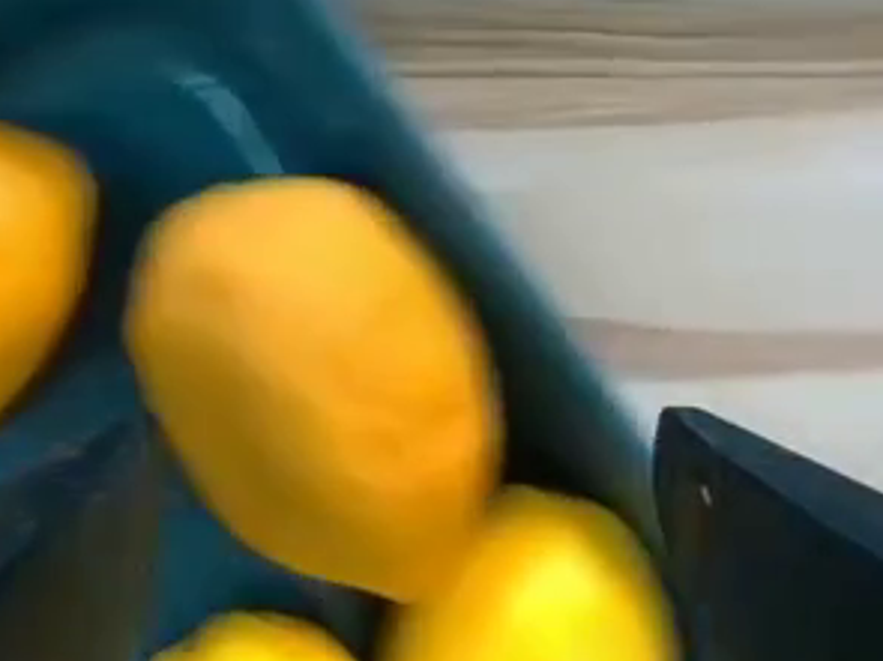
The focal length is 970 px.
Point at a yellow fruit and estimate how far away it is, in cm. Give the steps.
Position in the image: (312, 390)
Edge pixels: (203, 194), (444, 573)
Size in the image = sqrt((444 - 203)**2 + (573 - 194)**2) = 449 px
Actual size ~ 7.5 cm
Depth = focal length * actual size / size in the image = 970 * 7.5 / 449 = 16.2 cm
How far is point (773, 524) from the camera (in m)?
0.079
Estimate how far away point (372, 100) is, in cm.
15.6
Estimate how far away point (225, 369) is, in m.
0.149
